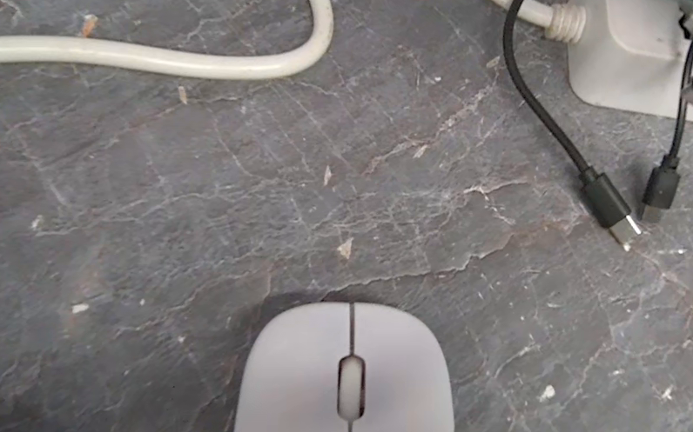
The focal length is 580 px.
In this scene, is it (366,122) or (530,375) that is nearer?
(530,375)

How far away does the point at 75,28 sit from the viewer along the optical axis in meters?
0.203

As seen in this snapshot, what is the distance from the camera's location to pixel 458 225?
7.44 inches

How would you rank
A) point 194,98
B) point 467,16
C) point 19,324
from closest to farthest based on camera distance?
point 19,324 < point 194,98 < point 467,16

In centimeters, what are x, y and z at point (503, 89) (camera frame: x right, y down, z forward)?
(5.9, -4.4, 20.9)

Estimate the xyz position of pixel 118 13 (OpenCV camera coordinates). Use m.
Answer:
(-0.074, -0.063, 0.206)

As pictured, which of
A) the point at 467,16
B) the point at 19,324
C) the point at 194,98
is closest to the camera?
the point at 19,324

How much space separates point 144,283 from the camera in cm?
17.6

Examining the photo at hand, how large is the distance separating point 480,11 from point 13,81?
160mm

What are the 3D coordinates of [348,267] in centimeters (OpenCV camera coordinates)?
(0.2, 1.5, 18.2)

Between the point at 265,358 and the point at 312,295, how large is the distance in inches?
1.14

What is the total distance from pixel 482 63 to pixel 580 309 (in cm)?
9.0

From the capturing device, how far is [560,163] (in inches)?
7.88

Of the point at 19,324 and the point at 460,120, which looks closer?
the point at 19,324

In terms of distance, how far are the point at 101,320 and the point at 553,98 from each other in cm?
16.4

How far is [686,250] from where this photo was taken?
192 millimetres

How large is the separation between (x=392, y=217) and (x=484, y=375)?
5.5 cm

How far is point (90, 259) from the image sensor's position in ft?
0.581

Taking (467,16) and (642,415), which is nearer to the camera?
(642,415)

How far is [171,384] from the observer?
0.548ft

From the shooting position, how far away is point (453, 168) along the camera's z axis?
0.196 m

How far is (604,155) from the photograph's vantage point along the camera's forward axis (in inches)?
7.99
